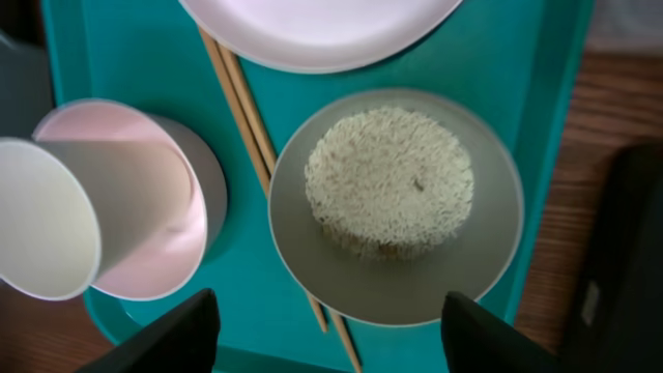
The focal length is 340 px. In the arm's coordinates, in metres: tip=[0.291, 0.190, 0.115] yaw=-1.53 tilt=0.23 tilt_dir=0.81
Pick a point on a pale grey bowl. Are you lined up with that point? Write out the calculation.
Pale grey bowl: at (385, 293)
Spot straight below the gripper: (359, 197)
Error right in the picture ≈ 0.018 m
Error up in the picture ≈ -0.053 m
Picture right, in the arm's axes = (cos(yaw), sin(yaw)) = (cos(-1.53), sin(-1.53)) = (0.041, -0.999)
Picture up, in the arm's axes = (-sin(yaw), cos(yaw)) = (0.999, 0.041)
Move = error right × picture right + error up × picture up = 0.018 × (0.041, -0.999) + (-0.053) × (0.999, 0.041) = (-0.052, -0.020) m
New position = tip + move = (0.291, 0.190) + (-0.052, -0.020) = (0.239, 0.170) m
Length of the move = √((-0.052)² + (-0.020)²) = 0.056 m
Lined up (within 0.02 m)? 0.056 ≥ 0.02, so no
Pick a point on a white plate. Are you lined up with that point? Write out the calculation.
White plate: at (312, 36)
Spot straight below the gripper: (359, 197)
Error right in the picture ≈ -0.029 m
Error up in the picture ≈ 0.090 m
Picture right, in the arm's axes = (cos(yaw), sin(yaw)) = (cos(-1.53), sin(-1.53)) = (0.041, -0.999)
Picture up, in the arm's axes = (-sin(yaw), cos(yaw)) = (0.999, 0.041)
Move = error right × picture right + error up × picture up = -0.029 × (0.041, -0.999) + 0.090 × (0.999, 0.041) = (0.089, 0.033) m
New position = tip + move = (0.291, 0.190) + (0.089, 0.033) = (0.380, 0.223) m
Length of the move = √(0.089² + 0.033²) = 0.095 m
Lined up (within 0.02 m)? 0.095 ≥ 0.02, so no
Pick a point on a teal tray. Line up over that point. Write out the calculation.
Teal tray: at (495, 60)
Spot straight below the gripper: (359, 197)
Error right in the picture ≈ 0.069 m
Error up in the picture ≈ 0.077 m
Picture right, in the arm's axes = (cos(yaw), sin(yaw)) = (cos(-1.53), sin(-1.53)) = (0.041, -0.999)
Picture up, in the arm's axes = (-sin(yaw), cos(yaw)) = (0.999, 0.041)
Move = error right × picture right + error up × picture up = 0.069 × (0.041, -0.999) + 0.077 × (0.999, 0.041) = (0.080, -0.066) m
New position = tip + move = (0.291, 0.190) + (0.080, -0.066) = (0.371, 0.124) m
Length of the move = √(0.080² + (-0.066)²) = 0.104 m
Already lined up (within 0.02 m)? 0.104 ≥ 0.02, so no
